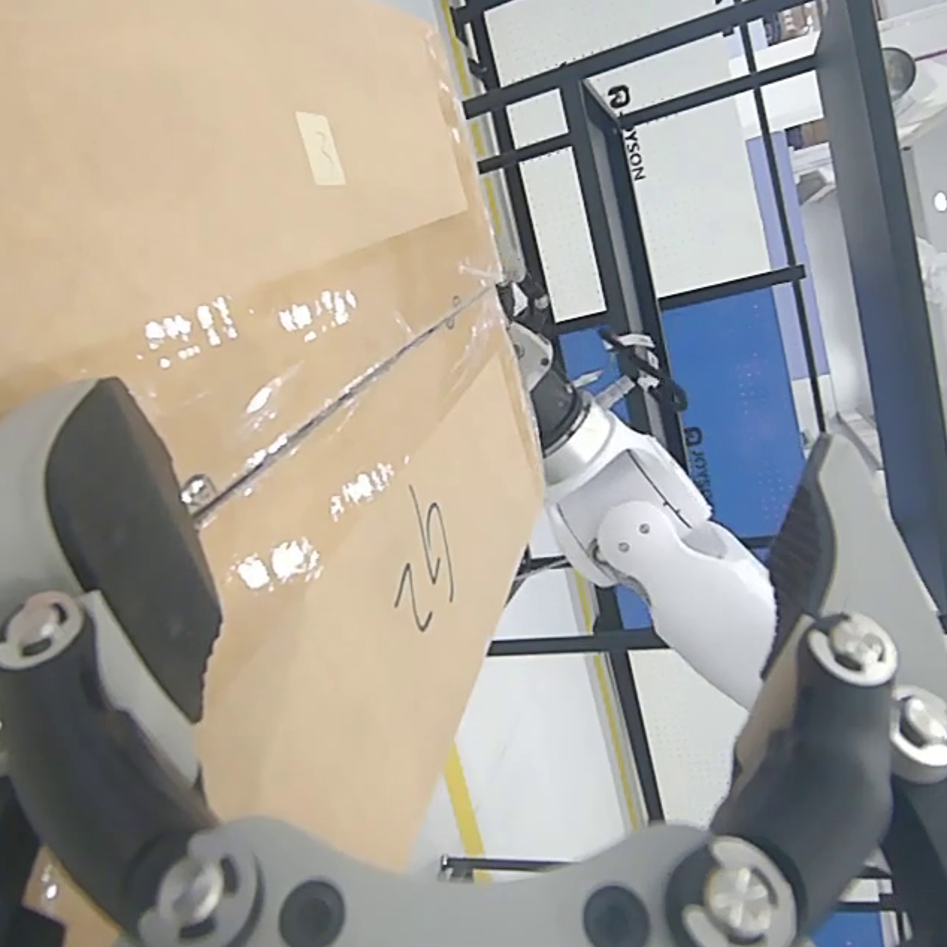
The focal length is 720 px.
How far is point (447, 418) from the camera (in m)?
0.284
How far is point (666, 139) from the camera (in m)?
2.838
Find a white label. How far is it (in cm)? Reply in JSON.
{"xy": [318, 136], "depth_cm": 23.6}
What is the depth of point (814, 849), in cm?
6.2
